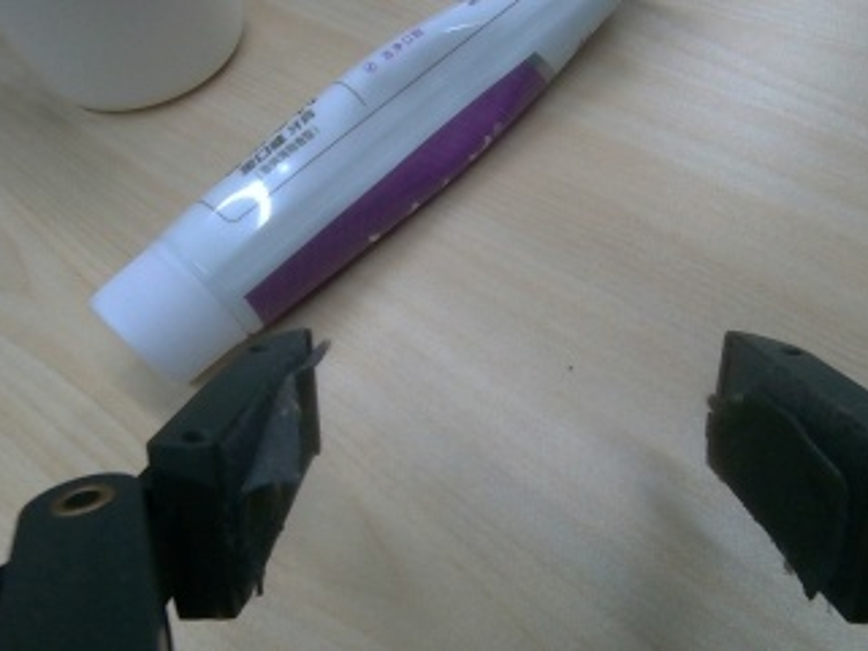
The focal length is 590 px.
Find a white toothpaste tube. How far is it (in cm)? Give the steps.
Pixel: (408, 117)
Endpoints: (313, 104), (405, 214)
Span in pixels = sqrt((405 - 313)^2 + (214 - 104)^2) = 143 px
Actual span: about 3.4 cm
Depth = focal length * actual span / span in pixels = 590 * 3.4 / 143 = 14.0 cm
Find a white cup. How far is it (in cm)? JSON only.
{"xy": [120, 52], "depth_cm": 17.6}
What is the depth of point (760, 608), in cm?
11.0
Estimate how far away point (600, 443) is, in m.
0.128
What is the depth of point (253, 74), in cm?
19.8
